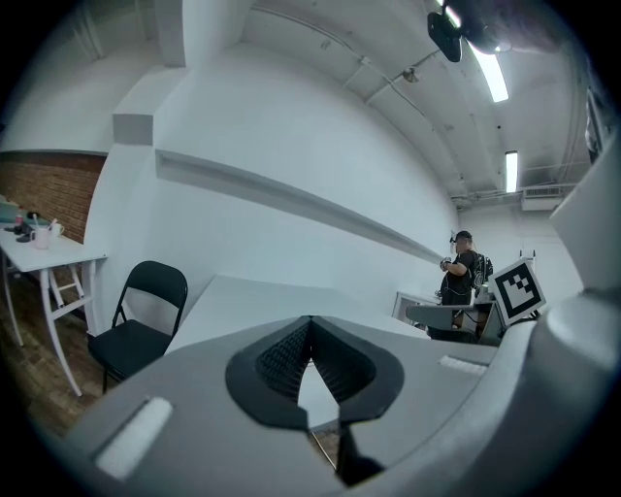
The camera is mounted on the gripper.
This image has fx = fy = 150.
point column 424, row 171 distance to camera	77 in.
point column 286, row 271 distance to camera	44 in.
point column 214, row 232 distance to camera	35 in.
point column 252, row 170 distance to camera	34 in.
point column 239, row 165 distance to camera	32 in.
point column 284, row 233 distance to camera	43 in.
